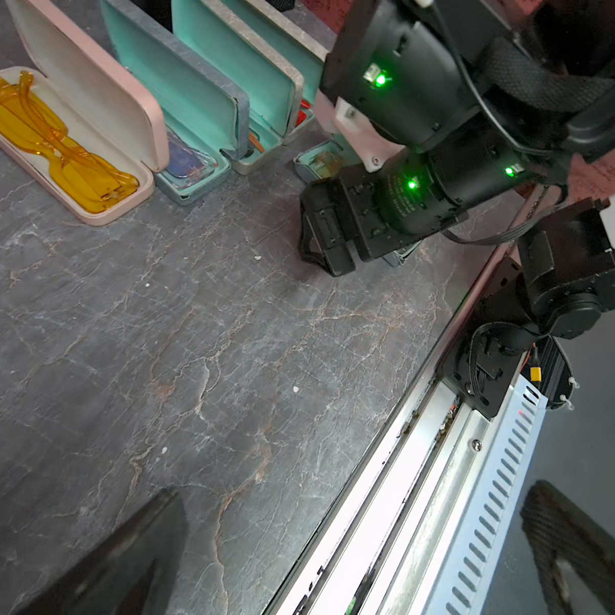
- How far ahead of the fingertips is the case at (109,111), measured along the gripper's pointing direction in cm? Answer in JSON.
- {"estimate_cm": 27.8}
- For alignment with the case at (109,111), how should the TCP move sideways and vertically in the tool frame in cm? Answer in JSON. Use signs: + is right and down.
- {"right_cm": -21.5, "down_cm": -9.3}
- Is the lid at (95,84) positioned less than 20 centimeters from the arm's fingertips? Answer in JSON.
- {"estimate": false}
